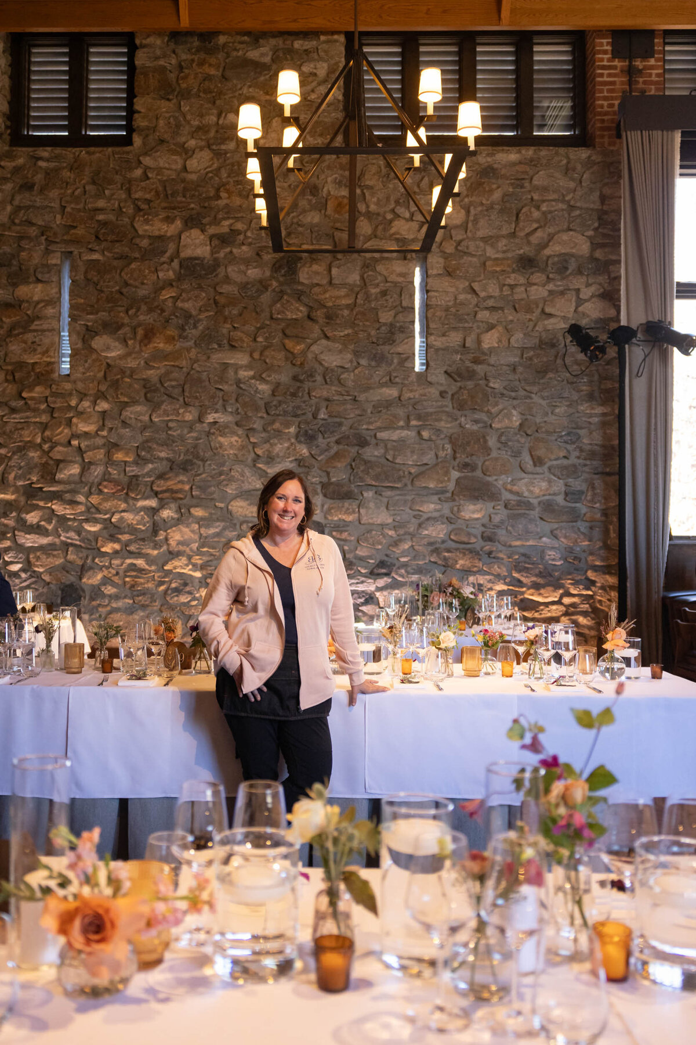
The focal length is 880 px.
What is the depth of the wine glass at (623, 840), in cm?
144.6
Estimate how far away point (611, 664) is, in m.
3.652
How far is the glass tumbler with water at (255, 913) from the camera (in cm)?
124.7
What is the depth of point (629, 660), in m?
3.658
